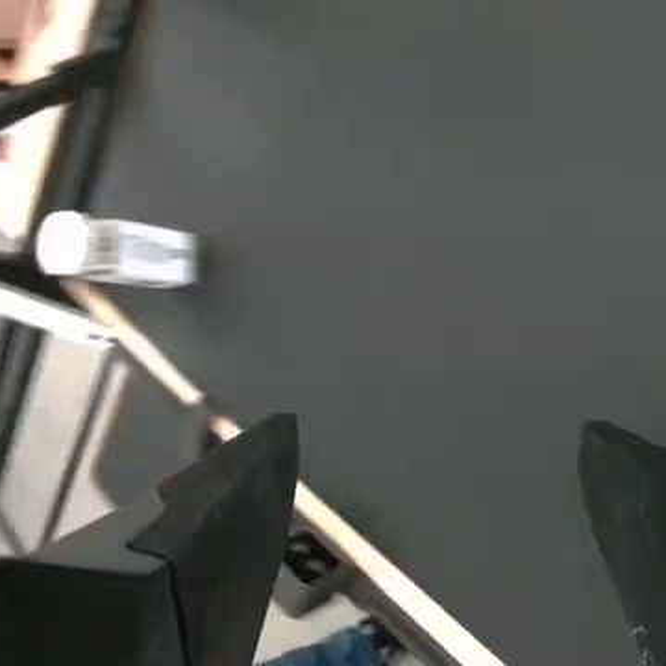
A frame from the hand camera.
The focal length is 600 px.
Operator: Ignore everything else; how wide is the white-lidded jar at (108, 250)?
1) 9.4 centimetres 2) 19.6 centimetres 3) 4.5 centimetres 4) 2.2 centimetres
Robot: 3)
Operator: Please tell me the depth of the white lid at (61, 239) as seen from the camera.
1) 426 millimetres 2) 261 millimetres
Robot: 1)
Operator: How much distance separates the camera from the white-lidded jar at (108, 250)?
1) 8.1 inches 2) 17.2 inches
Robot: 2)
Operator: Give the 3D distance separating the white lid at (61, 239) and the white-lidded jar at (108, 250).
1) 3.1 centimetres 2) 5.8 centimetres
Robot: 1)
